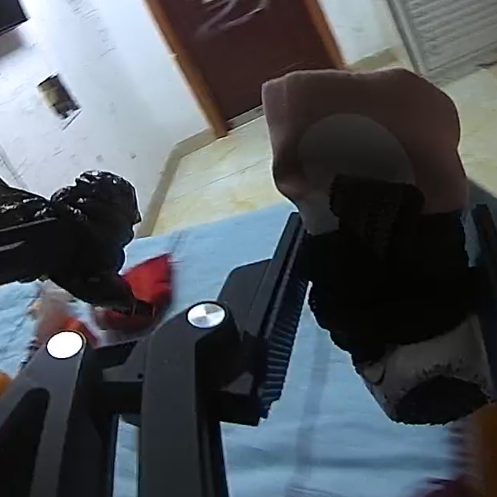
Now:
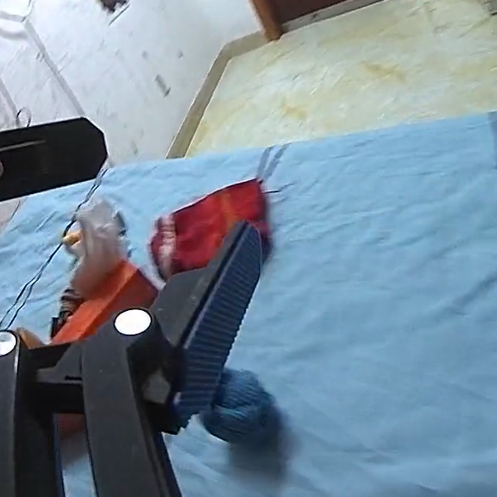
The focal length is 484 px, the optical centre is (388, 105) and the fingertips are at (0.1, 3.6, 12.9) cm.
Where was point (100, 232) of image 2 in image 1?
[55, 301]
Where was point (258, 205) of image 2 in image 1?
[166, 273]
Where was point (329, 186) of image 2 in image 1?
[219, 256]
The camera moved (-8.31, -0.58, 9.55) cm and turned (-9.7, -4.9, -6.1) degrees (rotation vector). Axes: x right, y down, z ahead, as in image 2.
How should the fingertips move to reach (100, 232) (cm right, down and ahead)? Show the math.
Match in image 1: (55, 301)
Lens distortion: too large to triangulate
Depth by eye: about 25.4 cm
Right of the camera: about -17.9 cm
Down from the camera: about 7.9 cm
From the fingertips = (right, down, depth) - fingertips = (-17.9, 7.9, 25.4) - (0.1, 3.6, 12.9) = (-18.0, 4.3, 12.5) cm
Would closing now pinch that exact spot? no
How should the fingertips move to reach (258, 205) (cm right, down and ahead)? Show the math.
Match in image 1: (166, 273)
Lens distortion: too large to triangulate
Depth by eye: about 29.6 cm
Right of the camera: about -8.3 cm
Down from the camera: about 6.4 cm
From the fingertips = (right, down, depth) - fingertips = (-8.3, 6.4, 29.6) - (0.1, 3.6, 12.9) = (-8.4, 2.8, 16.7) cm
Would closing now pinch that exact spot? no
